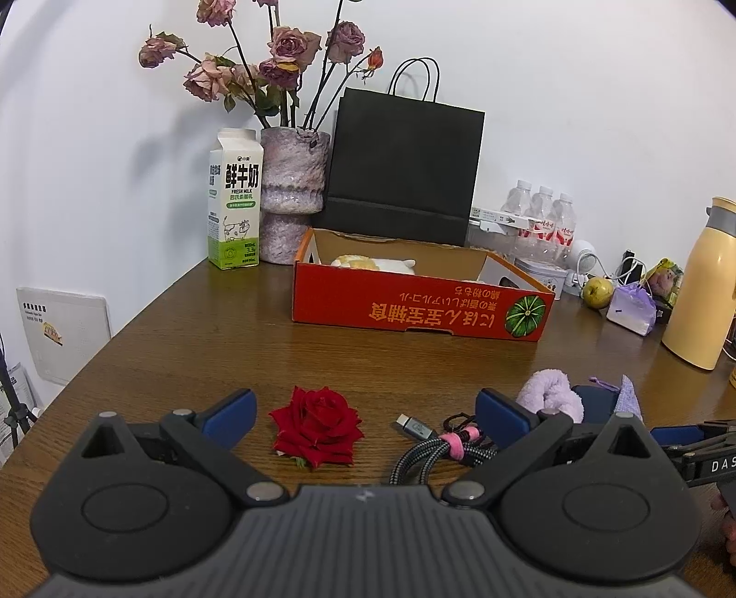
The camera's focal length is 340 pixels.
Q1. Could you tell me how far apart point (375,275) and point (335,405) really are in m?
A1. 0.183 m

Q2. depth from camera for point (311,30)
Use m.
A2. 0.520 m

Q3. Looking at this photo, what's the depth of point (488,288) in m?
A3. 0.379 m

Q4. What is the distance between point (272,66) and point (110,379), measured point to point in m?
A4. 0.434 m

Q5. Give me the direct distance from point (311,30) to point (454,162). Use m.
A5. 0.404 m

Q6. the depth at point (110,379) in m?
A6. 0.230 m

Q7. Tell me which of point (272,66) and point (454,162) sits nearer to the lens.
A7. Point (272,66)

